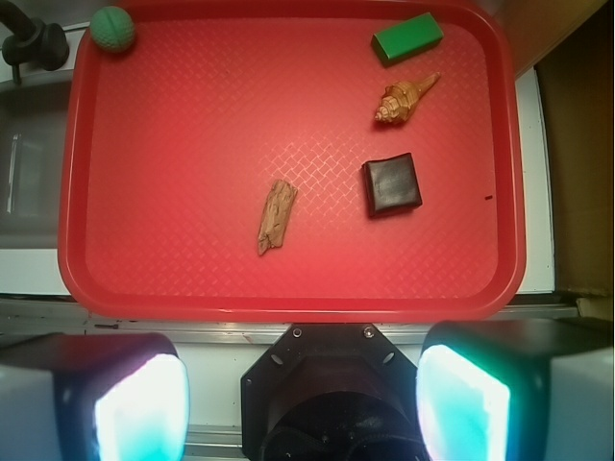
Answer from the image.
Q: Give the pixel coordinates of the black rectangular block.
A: [391, 185]
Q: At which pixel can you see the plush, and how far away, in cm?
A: I don't see the plush anywhere in the frame.
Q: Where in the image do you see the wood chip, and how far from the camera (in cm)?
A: [276, 217], 25.8 centimetres
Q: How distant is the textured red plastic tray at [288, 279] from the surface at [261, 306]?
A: 3.2 centimetres
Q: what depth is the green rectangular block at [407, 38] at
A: 26.6 centimetres
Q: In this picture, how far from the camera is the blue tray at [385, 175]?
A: This image doesn't seem to have a blue tray in it.
